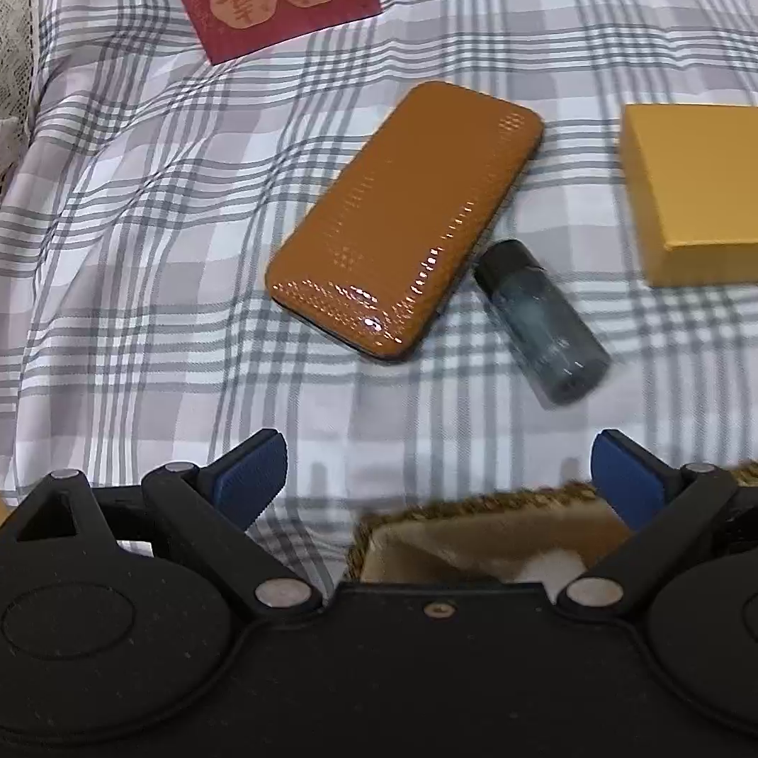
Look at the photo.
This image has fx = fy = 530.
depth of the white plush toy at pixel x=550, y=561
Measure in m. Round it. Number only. 0.19
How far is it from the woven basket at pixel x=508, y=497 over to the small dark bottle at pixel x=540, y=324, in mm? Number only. 66
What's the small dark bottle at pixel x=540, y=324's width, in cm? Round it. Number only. 3
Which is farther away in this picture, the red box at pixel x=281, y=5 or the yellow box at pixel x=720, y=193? red box
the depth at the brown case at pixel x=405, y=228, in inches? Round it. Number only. 9
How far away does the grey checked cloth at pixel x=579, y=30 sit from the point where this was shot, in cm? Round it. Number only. 31
